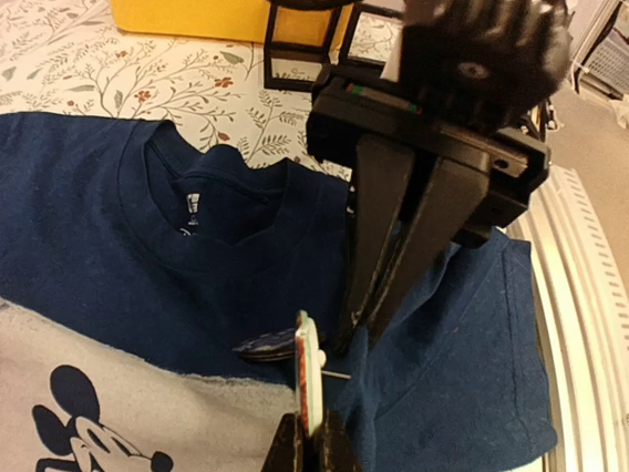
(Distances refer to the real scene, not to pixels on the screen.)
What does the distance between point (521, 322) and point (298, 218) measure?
0.168 metres

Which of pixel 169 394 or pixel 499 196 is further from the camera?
pixel 169 394

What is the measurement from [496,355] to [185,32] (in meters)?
0.417

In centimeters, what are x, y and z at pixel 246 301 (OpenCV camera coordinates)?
(-3.7, 3.5, 19.9)

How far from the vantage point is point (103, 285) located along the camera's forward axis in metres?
0.187

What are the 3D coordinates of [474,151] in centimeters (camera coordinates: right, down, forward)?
(5.8, -3.0, 12.6)

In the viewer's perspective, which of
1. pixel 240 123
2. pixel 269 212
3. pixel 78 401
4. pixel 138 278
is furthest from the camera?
pixel 240 123

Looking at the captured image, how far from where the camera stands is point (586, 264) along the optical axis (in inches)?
11.17

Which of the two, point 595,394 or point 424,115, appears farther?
point 595,394

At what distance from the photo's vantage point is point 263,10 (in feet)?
1.095

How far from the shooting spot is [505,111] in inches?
3.30

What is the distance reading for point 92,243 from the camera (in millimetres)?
200

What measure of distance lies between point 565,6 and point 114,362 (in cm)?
22.1

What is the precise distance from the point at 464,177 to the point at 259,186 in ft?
0.474

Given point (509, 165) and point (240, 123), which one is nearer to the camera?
point (509, 165)

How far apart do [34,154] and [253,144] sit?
0.173 m

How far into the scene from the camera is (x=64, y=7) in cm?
38.7

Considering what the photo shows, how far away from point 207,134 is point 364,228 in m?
0.195

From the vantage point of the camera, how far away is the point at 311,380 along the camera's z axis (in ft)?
0.314

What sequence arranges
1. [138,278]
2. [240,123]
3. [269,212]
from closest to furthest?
1. [138,278]
2. [269,212]
3. [240,123]

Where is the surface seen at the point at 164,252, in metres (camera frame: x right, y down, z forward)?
(-0.086, 0.009, 0.204)

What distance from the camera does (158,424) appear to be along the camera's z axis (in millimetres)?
155

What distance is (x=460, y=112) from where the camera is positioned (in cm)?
9.8
